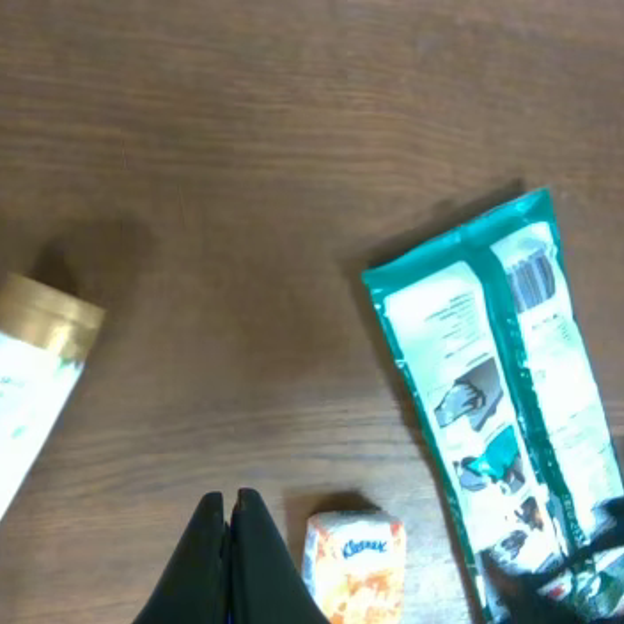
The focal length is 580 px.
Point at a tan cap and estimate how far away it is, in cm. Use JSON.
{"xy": [39, 316], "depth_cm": 24.5}
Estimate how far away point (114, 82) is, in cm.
29.2
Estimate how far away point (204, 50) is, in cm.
30.4
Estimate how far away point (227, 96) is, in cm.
30.9
